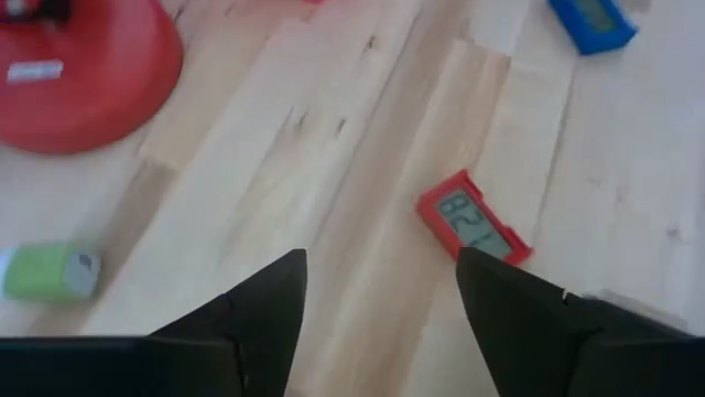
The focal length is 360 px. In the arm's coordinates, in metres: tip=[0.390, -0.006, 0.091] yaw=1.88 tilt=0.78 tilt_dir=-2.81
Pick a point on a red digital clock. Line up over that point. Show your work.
Red digital clock: at (458, 216)
Where the gripper would land: (378, 311)
Gap right in the image ≈ 0.049 m
Gap up in the image ≈ 0.052 m
Image right, in the arm's axes = (cos(yaw), sin(yaw)) = (cos(1.88), sin(1.88)) = (-0.304, 0.953)
Image up, in the arm's axes = (-sin(yaw), cos(yaw)) = (-0.953, -0.304)
Move = gap right · image right + gap up · image up = 0.049 · (-0.304, 0.953) + 0.052 · (-0.953, -0.304) = (-0.064, 0.031) m
Goal = tip + move = (0.390, -0.006) + (-0.064, 0.031) = (0.326, 0.025) m
Length of the move = √((-0.064)² + 0.031²) = 0.071 m
Lined up before moving (within 0.02 m)? 0.071 ≥ 0.02, so no
